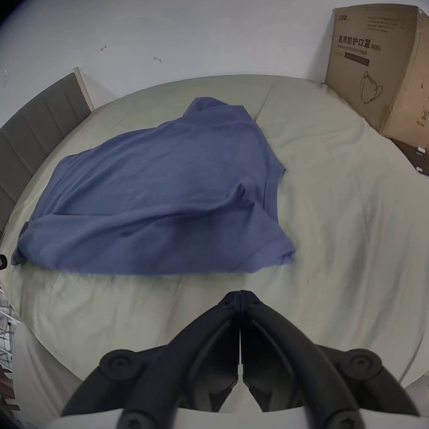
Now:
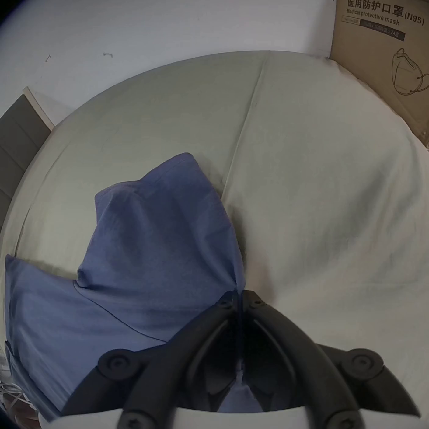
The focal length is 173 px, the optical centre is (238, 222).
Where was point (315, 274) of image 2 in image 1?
[290, 152]
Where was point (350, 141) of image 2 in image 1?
[314, 121]
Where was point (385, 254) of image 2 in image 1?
[327, 154]
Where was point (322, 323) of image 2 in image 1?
[295, 166]
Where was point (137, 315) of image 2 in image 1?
[206, 162]
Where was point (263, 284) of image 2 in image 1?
[268, 152]
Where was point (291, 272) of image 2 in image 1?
[280, 150]
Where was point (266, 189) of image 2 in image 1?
[270, 130]
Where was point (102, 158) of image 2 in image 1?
[175, 117]
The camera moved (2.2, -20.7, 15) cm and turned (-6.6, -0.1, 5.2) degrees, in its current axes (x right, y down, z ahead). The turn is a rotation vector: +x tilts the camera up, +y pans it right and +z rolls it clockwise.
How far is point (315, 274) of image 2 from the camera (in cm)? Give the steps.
Match in image 1: (290, 152)
Lens distortion: too large to triangulate
Depth by eye ≈ 12.1 cm
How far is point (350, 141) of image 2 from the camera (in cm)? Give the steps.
Match in image 1: (314, 121)
Lens distortion: too large to triangulate
Depth by eye ≈ 18.1 cm
